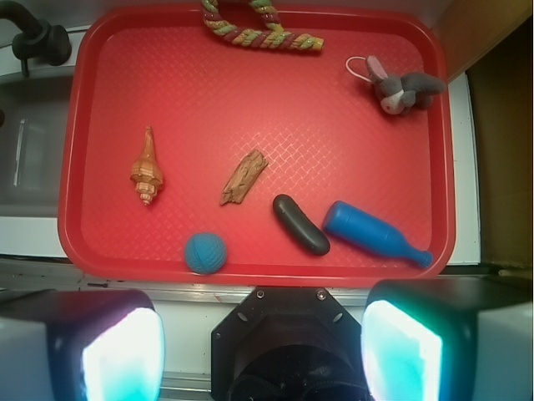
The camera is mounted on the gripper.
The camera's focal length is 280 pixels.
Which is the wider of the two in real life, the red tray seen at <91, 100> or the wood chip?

The red tray.

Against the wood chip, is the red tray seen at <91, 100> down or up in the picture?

Up.

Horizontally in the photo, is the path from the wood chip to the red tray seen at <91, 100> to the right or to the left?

Left.

